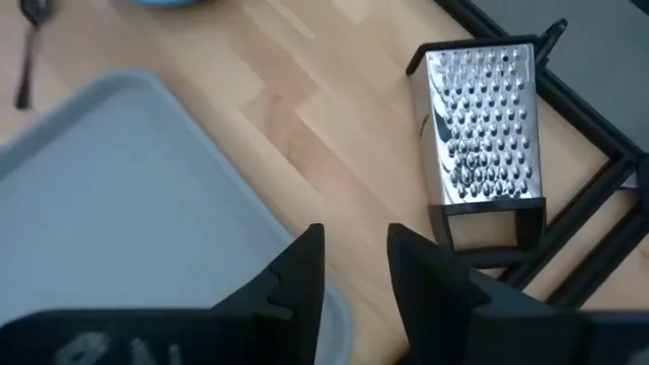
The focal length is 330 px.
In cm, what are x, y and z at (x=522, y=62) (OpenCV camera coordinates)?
(21.7, -13.0, 35.4)

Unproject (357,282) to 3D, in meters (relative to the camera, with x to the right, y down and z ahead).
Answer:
(0.039, 0.117, 0.384)

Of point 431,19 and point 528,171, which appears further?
point 431,19

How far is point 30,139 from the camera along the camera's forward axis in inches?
15.68

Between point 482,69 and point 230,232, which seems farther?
point 230,232

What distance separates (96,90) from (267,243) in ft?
0.948

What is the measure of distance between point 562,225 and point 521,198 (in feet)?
0.279

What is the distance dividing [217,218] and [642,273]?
0.508 m

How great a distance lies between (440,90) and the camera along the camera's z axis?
13.93 inches

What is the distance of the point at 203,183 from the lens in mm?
403

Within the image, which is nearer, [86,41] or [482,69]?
[482,69]

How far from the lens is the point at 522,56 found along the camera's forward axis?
0.354 metres

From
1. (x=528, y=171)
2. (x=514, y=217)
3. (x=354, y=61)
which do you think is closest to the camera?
(x=528, y=171)

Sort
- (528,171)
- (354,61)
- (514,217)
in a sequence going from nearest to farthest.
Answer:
1. (528,171)
2. (514,217)
3. (354,61)

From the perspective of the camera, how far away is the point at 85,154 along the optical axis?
1.344ft

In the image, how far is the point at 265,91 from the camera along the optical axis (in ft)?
1.406

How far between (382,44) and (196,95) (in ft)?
0.842

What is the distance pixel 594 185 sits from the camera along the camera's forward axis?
0.395m

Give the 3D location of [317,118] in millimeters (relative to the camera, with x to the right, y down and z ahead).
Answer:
(-7, -82, 422)

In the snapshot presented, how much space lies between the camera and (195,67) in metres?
0.435

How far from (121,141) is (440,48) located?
398 millimetres

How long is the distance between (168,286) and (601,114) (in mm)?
572

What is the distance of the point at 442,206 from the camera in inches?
13.98
